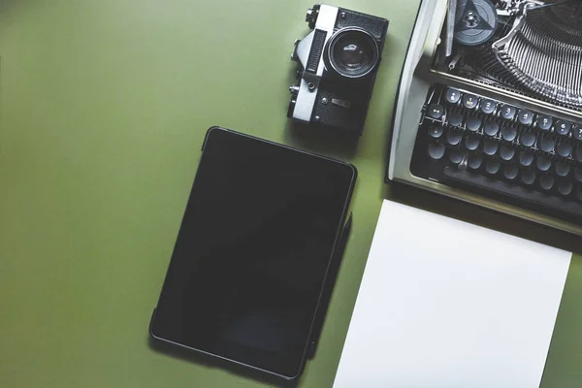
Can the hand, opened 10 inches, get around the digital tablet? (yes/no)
Yes.
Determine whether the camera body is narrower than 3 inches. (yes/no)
No.
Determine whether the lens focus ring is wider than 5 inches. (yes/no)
No.
